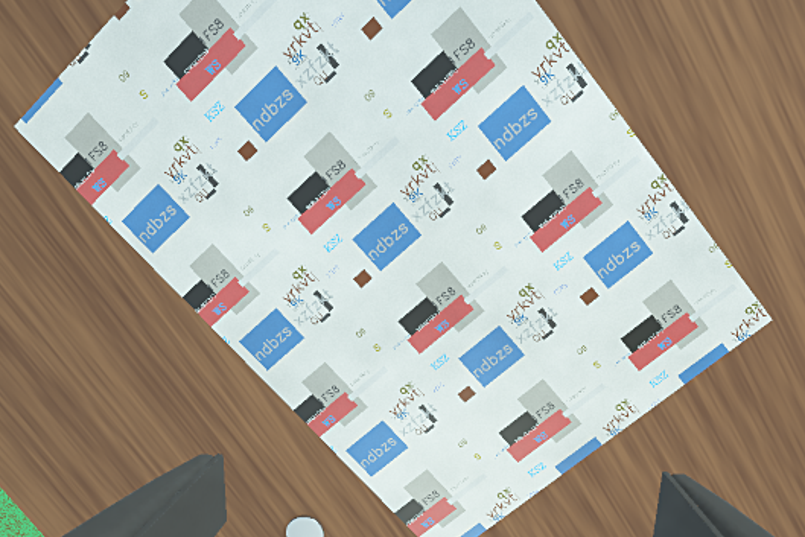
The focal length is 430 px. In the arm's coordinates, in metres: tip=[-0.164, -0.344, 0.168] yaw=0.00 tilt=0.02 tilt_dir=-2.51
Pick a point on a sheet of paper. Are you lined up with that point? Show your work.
Sheet of paper: at (396, 209)
Spot straight below the gripper: (451, 349)
Offset right in the image: about -0.029 m
Offset up in the image: about 0.067 m
Image right, in the arm's axes = (cos(yaw), sin(yaw)) = (cos(0.00), sin(0.00)) = (1.000, 0.000)
Image up, in the arm's axes = (-sin(yaw), cos(yaw)) = (0.000, 1.000)
Move = offset right * image right + offset up * image up = -0.029 * (1.000, 0.000) + 0.067 * (0.000, 1.000) = (-0.029, 0.067) m
Target = tip + move = (-0.164, -0.344) + (-0.029, 0.067) = (-0.193, -0.277) m
Length of the move = sqrt((-0.029)^2 + 0.067^2) = 0.073 m
Lined up (within 0.02 m)? 0.073 >= 0.02, so no
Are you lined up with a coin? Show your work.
Coin: at (305, 533)
Spot straight below the gripper: (451, 349)
Offset right in the image: about -0.074 m
Offset up in the image: about -0.106 m
Image right, in the arm's axes = (cos(yaw), sin(yaw)) = (cos(0.00), sin(0.00)) = (1.000, 0.000)
Image up, in the arm's axes = (-sin(yaw), cos(yaw)) = (0.000, 1.000)
Move = offset right * image right + offset up * image up = -0.074 * (1.000, 0.000) + (-0.106) * (0.000, 1.000) = (-0.074, -0.106) m
Target = tip + move = (-0.164, -0.344) + (-0.074, -0.106) = (-0.238, -0.450) m
Length of the move = sqrt((-0.074)^2 + (-0.106)^2) = 0.129 m
Lined up (within 0.02 m)? 0.129 >= 0.02, so no
